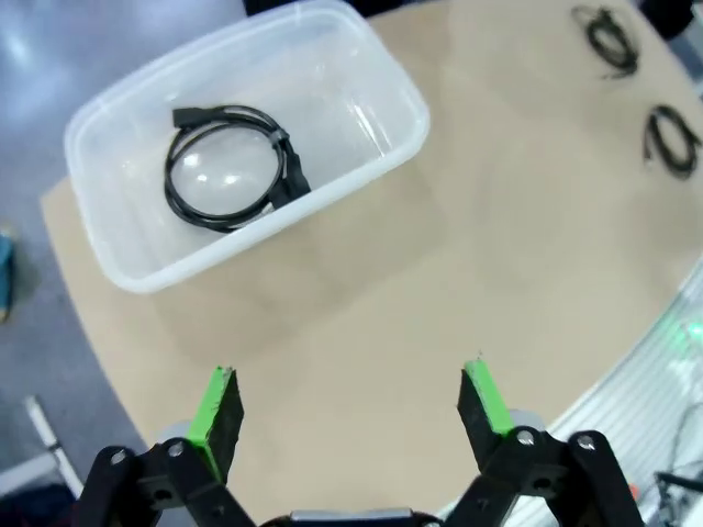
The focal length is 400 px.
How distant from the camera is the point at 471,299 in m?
0.45

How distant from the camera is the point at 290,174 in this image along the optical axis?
40.2 cm

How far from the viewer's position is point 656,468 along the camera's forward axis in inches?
23.70

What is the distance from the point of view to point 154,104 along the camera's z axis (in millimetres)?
372

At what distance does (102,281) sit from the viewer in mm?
407

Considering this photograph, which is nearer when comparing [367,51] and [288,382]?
[367,51]

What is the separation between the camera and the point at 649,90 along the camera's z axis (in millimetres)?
555

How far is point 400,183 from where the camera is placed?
462mm

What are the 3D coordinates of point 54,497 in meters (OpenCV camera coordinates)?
(-1.111, 0.851, 1.009)

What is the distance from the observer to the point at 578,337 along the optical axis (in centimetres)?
46.1

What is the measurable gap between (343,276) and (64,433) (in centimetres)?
143.8

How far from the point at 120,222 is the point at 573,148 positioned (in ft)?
1.96

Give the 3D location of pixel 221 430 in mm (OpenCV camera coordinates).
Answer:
(-41, 51, 115)

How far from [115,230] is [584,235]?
0.57 m

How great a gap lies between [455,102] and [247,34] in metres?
0.28

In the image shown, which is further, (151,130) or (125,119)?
(151,130)

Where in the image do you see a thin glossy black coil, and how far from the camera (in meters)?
(225,181), 0.428 meters

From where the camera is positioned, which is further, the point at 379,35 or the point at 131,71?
the point at 131,71
